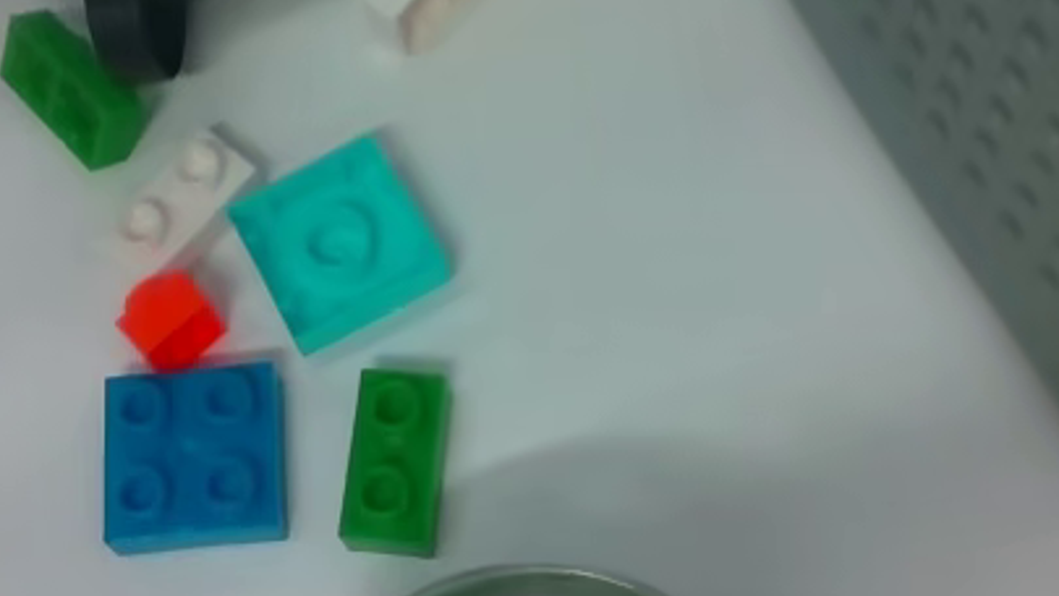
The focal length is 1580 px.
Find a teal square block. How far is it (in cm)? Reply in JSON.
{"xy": [341, 241], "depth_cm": 29.4}
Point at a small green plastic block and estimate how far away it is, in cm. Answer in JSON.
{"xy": [98, 113], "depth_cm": 30.6}
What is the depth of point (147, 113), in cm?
32.2
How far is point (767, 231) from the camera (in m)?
0.293
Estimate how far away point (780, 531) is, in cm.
27.2
